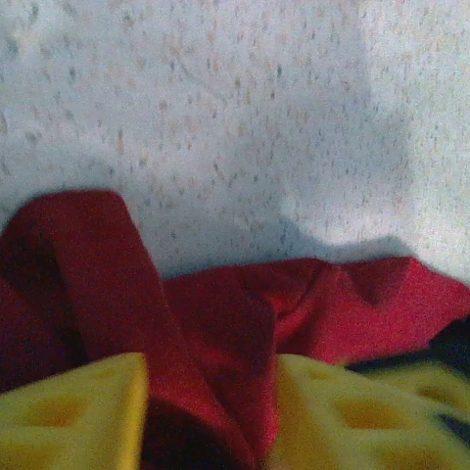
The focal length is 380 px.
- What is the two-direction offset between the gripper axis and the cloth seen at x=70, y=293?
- 0.039 metres to the left, then 0.008 metres up.
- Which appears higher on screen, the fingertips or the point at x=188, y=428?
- The fingertips.
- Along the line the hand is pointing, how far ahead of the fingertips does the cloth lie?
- ~0.021 metres.
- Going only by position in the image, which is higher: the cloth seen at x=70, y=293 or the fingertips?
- The cloth seen at x=70, y=293.
